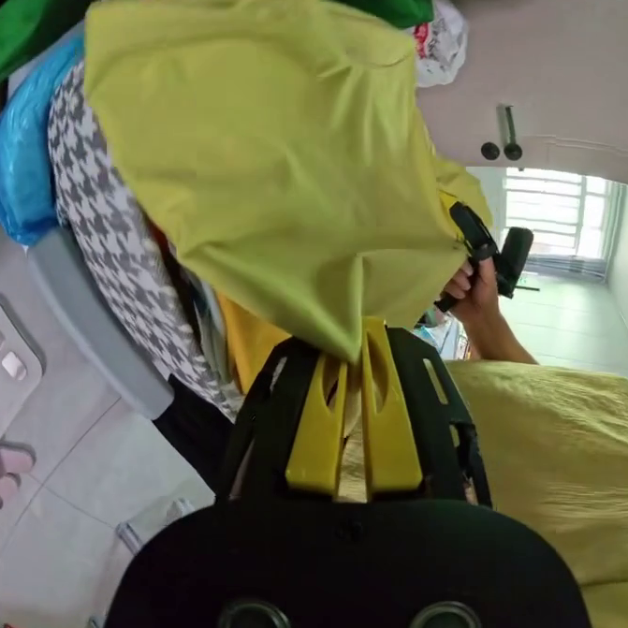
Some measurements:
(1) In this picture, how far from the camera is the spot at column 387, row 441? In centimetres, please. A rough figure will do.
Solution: about 7 cm
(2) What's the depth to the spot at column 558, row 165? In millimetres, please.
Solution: about 585 mm
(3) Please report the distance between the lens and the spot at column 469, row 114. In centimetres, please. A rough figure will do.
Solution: about 68 cm
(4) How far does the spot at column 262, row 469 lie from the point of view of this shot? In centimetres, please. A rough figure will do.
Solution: about 6 cm
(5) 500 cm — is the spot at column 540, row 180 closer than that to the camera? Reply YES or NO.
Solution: YES
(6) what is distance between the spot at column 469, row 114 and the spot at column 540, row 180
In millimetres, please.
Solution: about 3383 mm
